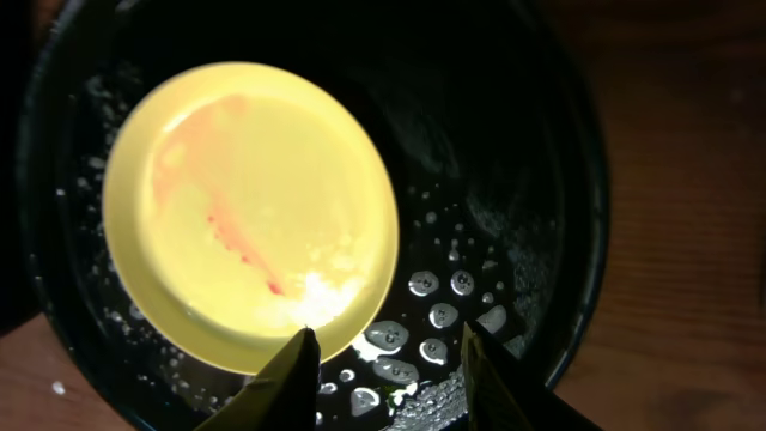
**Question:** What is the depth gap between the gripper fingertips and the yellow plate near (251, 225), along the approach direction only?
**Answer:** around 142 millimeters

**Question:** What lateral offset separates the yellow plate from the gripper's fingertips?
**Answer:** left: 80 millimeters

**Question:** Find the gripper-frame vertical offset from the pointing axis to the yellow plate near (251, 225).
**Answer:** down: 35 millimeters

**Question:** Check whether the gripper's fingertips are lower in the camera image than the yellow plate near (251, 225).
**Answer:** yes

